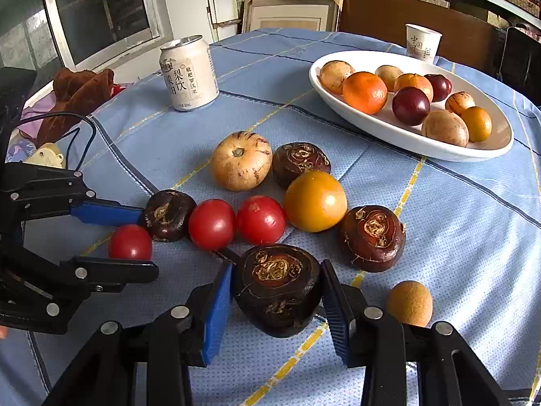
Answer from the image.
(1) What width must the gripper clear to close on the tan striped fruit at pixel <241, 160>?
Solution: 4.5 cm
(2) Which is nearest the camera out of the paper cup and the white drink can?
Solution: The white drink can
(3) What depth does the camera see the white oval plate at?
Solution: 16.6 cm
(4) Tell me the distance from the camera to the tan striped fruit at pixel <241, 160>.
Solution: 16.6 cm
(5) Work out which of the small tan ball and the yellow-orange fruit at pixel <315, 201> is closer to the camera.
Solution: The small tan ball
